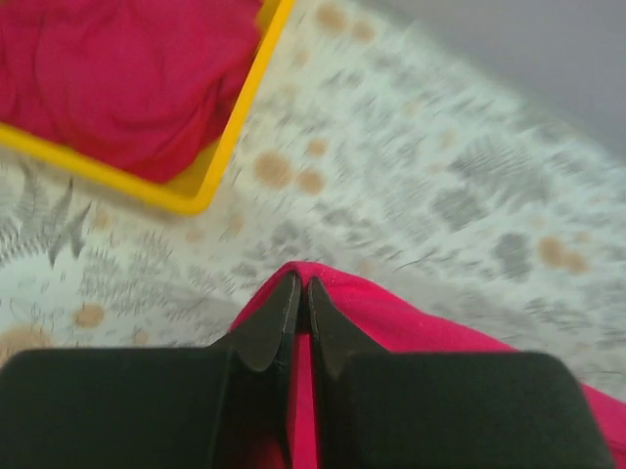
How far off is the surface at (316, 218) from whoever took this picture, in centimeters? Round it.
Looks like 39 centimeters.
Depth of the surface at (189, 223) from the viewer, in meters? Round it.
0.36 meters.
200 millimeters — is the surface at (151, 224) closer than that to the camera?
no
